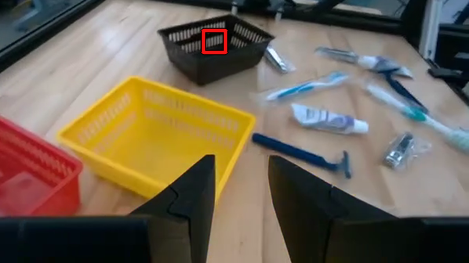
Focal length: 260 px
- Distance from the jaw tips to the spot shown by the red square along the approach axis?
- 0.390m
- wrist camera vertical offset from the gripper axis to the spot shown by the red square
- 0.039m up
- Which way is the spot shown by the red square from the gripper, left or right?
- left
